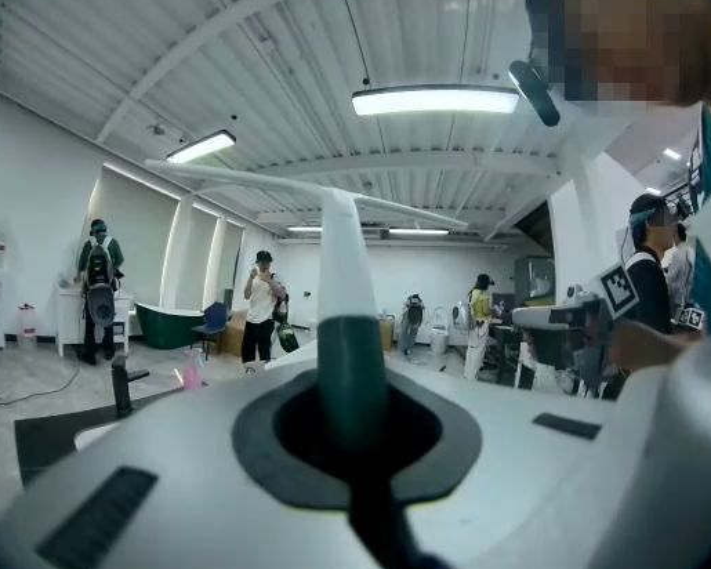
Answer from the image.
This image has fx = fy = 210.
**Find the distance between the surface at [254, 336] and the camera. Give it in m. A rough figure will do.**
2.2

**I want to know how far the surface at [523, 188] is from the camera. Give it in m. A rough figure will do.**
2.5

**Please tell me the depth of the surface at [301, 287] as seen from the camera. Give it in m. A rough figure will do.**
5.0

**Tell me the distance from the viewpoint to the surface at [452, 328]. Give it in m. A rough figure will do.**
4.9

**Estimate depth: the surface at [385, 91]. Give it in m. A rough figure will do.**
1.0

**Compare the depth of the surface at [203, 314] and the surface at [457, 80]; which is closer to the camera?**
surface at [457, 80]

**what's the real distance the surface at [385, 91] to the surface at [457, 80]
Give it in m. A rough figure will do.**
0.7

